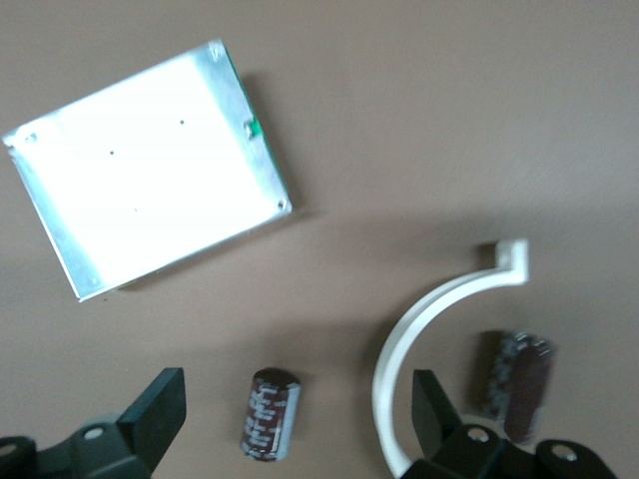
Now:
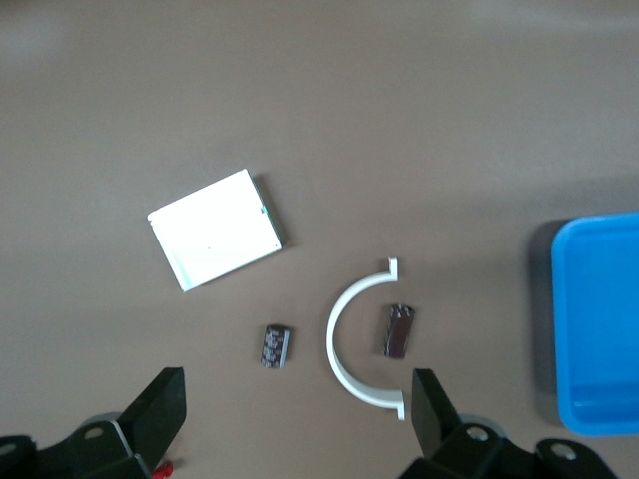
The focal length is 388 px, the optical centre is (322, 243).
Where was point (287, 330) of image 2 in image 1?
[294, 383]
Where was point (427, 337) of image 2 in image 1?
[566, 397]
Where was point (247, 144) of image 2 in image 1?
[225, 14]
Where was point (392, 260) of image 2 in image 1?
[516, 244]
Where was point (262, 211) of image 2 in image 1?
[252, 130]
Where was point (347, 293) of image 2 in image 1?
[421, 310]
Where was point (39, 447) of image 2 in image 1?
on the gripper
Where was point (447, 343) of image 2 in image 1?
[605, 409]
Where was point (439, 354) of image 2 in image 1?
[589, 430]
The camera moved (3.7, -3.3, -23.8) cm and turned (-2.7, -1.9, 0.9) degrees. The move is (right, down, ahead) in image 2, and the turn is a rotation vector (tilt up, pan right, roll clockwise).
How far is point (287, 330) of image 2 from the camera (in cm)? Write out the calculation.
Match in image 1: (294, 383)
Lens distortion: small
Without the rotation = (294, 383) rotated by (2.7, 1.9, -0.9) degrees = (309, 363)
Shift in y = 363 - 330 = 33 px
Pixels from centre = 363 - 243 = 120 px
Depth = (focal length · move down - pixels from centre · move ahead) / shift = (388 · (-3.3) - 120 · (-23.8)) / 33 = (-1280.4 - (-2856)) / 33 = 1575.6 / 33 = 47.7 cm
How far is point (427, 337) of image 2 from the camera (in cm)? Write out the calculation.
Match in image 1: (566, 397)
Lens distortion: small
Without the rotation = (566, 397) rotated by (2.7, 1.9, -0.9) degrees = (582, 375)
Shift in x = 582 - 427 = 155 px
Pixels from centre = 582 - 322 = 260 px
Depth = (focal length · move right - pixels from centre · move ahead) / shift = (388 · 3.7 - 260 · (-23.8)) / 155 = (1435.6 - (-6188)) / 155 = 7623.6 / 155 = 49.2 cm
